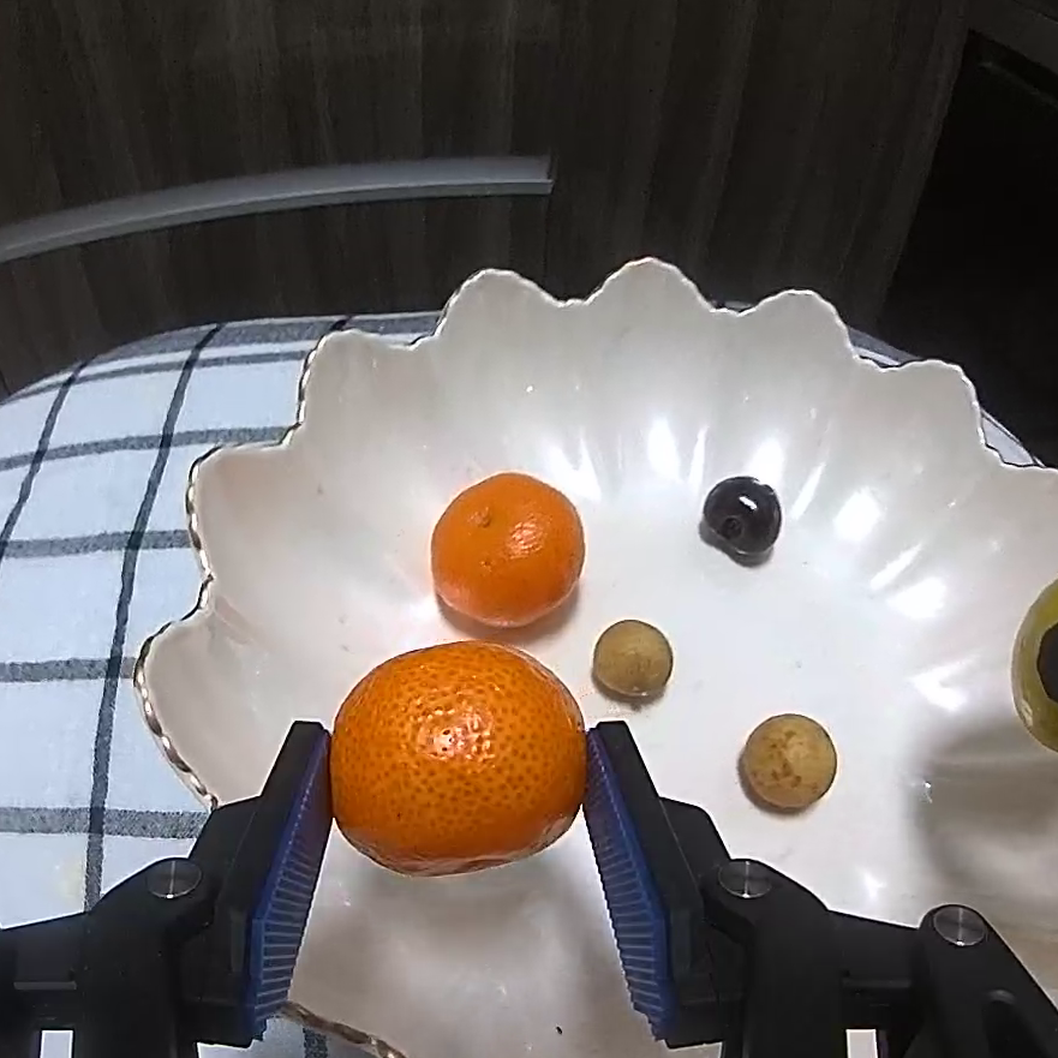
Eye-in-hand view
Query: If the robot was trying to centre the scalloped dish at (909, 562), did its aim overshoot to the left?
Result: Yes
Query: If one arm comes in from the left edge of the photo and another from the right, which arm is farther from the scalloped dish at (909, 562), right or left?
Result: Left
